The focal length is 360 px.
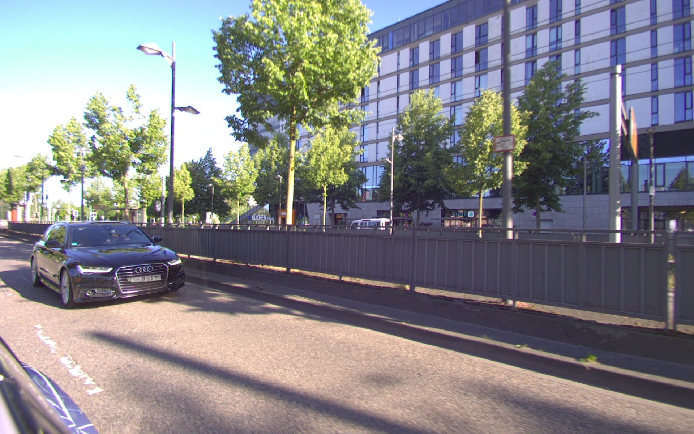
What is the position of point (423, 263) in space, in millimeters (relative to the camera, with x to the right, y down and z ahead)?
(1185, 667, 5205)

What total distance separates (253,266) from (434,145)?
23.5 meters

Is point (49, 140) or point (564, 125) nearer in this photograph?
point (49, 140)

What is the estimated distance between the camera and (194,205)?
201 ft

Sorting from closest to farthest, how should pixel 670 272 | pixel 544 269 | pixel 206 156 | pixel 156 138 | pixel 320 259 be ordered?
pixel 670 272
pixel 544 269
pixel 320 259
pixel 156 138
pixel 206 156

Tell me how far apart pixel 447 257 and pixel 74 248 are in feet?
23.1

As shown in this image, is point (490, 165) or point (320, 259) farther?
point (490, 165)

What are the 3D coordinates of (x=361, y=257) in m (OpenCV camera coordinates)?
(0.33, 0.67, 5.99)

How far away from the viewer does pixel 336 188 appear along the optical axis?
35.9 meters

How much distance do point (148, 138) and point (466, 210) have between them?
36163mm

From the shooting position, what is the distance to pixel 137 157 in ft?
48.5

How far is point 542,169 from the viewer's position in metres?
25.2

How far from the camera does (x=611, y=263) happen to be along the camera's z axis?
3.75 metres

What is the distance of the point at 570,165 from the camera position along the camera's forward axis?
24923mm

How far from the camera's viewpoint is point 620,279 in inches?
147

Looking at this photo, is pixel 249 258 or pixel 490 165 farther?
pixel 490 165

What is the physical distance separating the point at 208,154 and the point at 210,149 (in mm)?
962

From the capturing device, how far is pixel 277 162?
140 feet

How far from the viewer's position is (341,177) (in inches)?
945

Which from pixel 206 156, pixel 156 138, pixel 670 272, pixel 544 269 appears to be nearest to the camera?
pixel 670 272

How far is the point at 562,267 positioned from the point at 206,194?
58487 millimetres

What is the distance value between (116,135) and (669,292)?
16198mm

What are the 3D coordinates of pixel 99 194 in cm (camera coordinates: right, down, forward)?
(-3694, -319, 5500)
